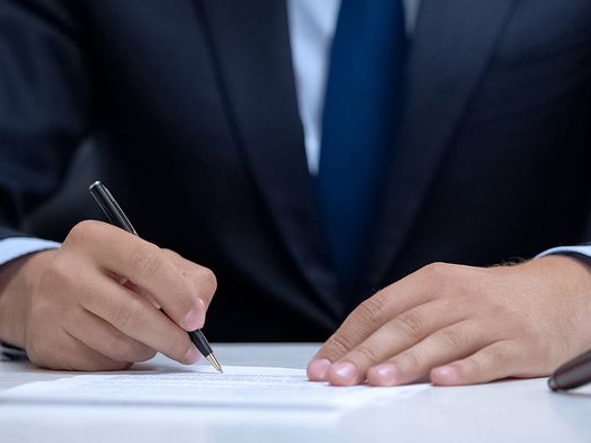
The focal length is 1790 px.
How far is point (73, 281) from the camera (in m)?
1.10
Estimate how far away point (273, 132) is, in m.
1.45
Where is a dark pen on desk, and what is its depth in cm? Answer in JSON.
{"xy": [128, 226], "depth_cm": 109.7}
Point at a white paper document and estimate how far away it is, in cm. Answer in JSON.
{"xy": [205, 389], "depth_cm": 94.2}
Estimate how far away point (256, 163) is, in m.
1.45
